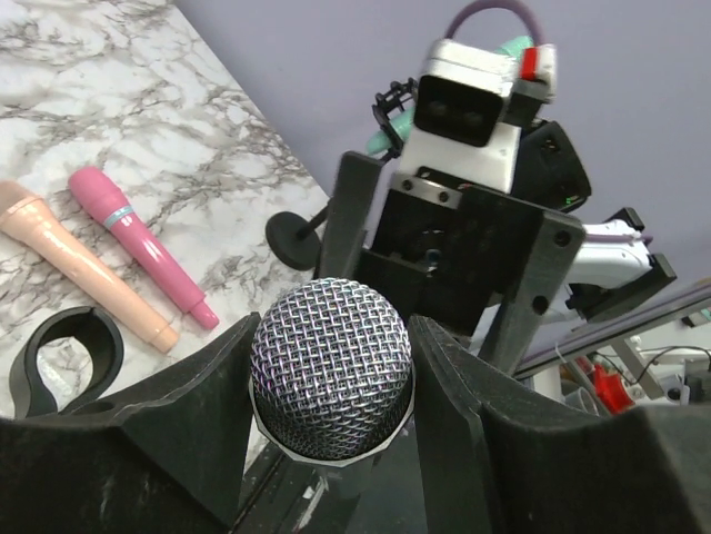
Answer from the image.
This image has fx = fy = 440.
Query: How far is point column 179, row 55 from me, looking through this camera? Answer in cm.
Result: 77.6
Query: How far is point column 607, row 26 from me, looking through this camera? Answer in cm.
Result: 63.8
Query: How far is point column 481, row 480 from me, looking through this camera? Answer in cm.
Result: 6.7
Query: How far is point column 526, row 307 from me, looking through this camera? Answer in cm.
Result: 20.2
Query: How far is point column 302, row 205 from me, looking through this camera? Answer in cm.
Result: 81.7
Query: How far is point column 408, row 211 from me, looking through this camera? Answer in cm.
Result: 23.8
